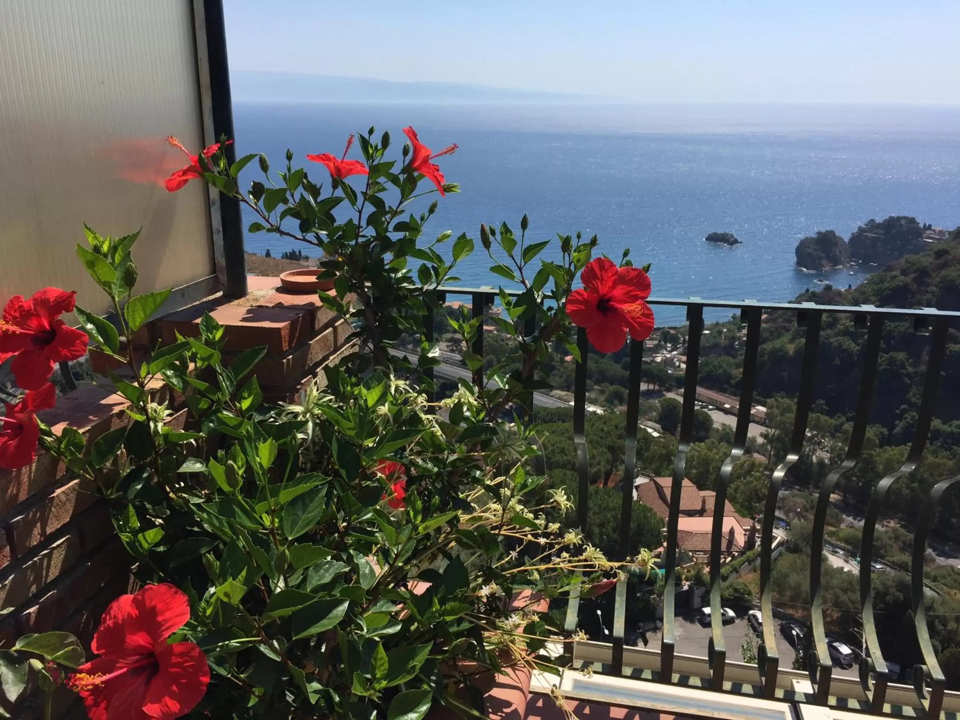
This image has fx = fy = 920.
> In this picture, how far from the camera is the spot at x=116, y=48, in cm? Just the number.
179.2
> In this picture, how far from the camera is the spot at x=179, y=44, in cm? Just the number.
192.6
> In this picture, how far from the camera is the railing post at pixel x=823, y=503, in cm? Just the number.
212.2
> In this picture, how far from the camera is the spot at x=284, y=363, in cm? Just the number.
190.0
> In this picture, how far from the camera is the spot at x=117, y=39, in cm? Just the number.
179.2
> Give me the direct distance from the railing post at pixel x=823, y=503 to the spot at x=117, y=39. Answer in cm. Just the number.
180.2
